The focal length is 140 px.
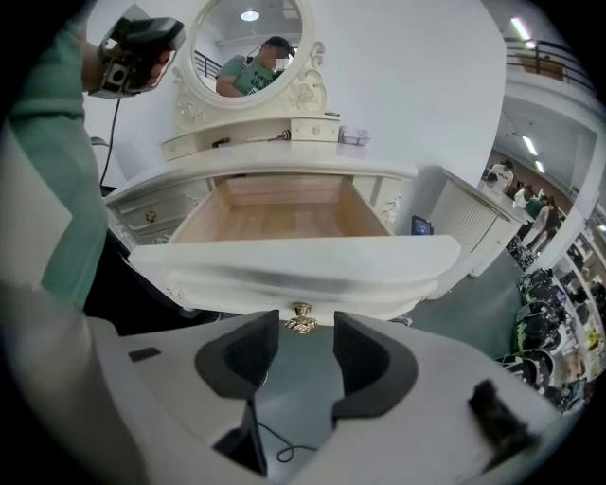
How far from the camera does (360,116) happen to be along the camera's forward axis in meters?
0.481

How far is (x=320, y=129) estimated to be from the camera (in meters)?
0.425

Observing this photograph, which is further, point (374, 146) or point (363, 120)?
point (374, 146)

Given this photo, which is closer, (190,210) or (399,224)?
(190,210)

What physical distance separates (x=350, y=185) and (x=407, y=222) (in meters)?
0.938

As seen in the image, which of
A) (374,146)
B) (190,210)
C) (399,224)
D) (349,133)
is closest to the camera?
(190,210)

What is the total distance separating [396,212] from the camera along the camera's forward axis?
1.167 ft

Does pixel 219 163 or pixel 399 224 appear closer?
pixel 219 163

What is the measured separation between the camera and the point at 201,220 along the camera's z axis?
0.727 ft

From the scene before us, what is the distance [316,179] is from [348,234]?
0.509 ft

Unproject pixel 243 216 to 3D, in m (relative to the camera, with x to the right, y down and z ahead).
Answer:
(-0.149, -0.065, 0.327)

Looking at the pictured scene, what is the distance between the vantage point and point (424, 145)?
0.564m

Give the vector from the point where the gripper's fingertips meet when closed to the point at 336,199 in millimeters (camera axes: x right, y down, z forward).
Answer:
(88, -168, 254)

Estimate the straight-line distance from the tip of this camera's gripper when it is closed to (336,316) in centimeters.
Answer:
3.5

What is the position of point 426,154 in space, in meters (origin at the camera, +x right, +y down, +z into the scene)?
(0.702, -0.515, 0.602)

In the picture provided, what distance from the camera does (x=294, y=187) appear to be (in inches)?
13.36

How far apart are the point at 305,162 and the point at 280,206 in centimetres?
13.8

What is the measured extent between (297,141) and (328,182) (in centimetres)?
25.9

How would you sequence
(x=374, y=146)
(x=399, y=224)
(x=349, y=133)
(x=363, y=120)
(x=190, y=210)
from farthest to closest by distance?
(x=399, y=224) → (x=374, y=146) → (x=363, y=120) → (x=349, y=133) → (x=190, y=210)

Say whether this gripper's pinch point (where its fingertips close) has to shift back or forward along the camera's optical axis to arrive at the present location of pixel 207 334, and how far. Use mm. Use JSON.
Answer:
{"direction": "back", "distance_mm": 55}

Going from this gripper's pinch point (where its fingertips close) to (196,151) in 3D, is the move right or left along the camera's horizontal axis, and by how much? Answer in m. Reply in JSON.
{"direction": "left", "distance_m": 0.433}

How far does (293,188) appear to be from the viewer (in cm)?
34.1

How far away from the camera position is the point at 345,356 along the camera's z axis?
0.246 ft

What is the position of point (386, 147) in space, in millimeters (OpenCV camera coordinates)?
(409, -485, 584)

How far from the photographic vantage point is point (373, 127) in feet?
1.695

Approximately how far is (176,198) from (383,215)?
554mm

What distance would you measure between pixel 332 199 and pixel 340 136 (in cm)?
30.2
